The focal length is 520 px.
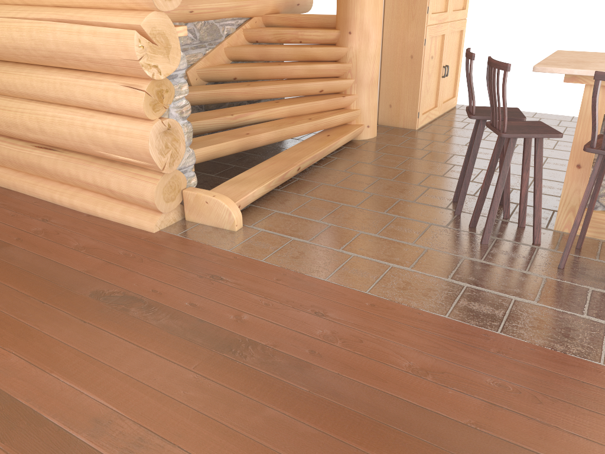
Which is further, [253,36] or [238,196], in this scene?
[253,36]

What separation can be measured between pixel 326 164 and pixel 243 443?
3885 millimetres

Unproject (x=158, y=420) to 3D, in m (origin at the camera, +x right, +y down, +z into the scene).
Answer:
(-0.65, 0.87, 2.37)

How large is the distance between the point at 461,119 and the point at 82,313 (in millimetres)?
6188

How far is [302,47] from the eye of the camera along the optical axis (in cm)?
625

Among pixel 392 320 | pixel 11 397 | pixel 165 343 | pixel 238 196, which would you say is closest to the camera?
pixel 11 397

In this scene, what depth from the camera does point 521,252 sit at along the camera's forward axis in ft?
12.6

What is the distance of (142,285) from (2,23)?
2532mm

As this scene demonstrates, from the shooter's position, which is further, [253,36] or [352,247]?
[253,36]

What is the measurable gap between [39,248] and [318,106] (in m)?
3.46

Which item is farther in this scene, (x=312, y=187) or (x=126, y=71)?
(x=312, y=187)

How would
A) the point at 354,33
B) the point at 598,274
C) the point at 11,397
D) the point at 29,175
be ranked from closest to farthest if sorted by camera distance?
1. the point at 11,397
2. the point at 598,274
3. the point at 29,175
4. the point at 354,33

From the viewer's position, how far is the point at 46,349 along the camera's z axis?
9.30 ft

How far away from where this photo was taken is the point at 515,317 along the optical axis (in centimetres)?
309

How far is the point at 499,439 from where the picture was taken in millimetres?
2261

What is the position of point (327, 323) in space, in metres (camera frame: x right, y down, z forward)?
(0.14, 0.56, 3.04)

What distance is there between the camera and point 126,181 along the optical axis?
4203mm

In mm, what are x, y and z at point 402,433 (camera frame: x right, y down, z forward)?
(436, 904, 2294)

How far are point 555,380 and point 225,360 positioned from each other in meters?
1.66

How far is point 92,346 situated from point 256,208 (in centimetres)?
207

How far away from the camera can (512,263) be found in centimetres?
369

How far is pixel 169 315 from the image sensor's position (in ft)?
10.2

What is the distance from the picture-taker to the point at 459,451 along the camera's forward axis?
2203mm
